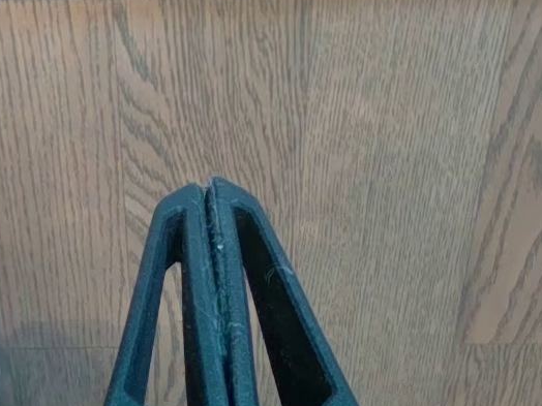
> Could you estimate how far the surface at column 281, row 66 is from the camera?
It's about 44.8 cm away.
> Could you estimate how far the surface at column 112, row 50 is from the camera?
It's about 43.2 cm away.
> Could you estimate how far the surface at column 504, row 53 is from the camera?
It's about 46.2 cm away.
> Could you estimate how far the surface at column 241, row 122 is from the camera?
It's about 45.9 cm away.
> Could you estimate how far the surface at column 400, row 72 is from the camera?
It's about 45.9 cm away.
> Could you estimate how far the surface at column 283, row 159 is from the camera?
It's about 47.1 cm away.
